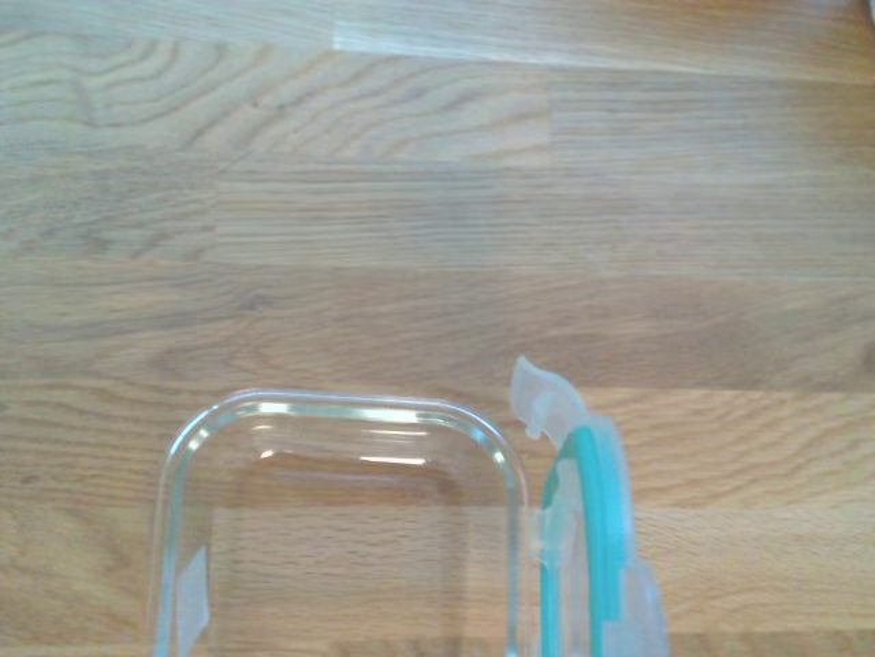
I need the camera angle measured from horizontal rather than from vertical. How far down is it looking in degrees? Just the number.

76

